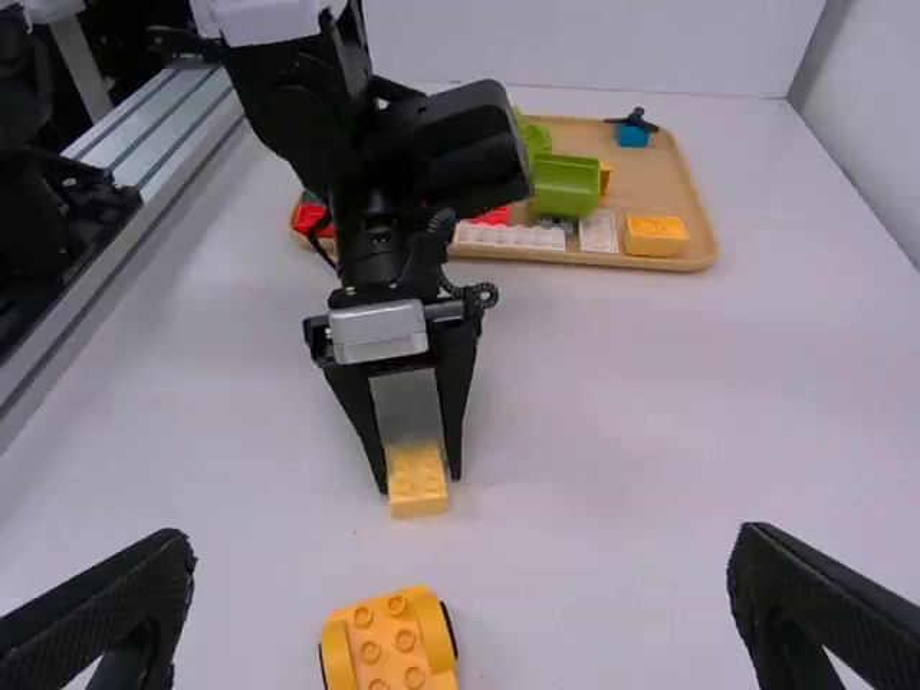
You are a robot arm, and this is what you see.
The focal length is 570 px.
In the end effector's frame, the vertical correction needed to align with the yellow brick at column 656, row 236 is 4.7 centimeters down.
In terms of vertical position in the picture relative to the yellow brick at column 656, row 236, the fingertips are further down.
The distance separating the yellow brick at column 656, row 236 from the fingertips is 43.3 centimeters.
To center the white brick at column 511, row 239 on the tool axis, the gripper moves 4.0 centimeters to the right and 5.2 centimeters down.
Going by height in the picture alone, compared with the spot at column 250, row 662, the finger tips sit higher.
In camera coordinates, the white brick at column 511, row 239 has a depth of 48.5 centimeters.
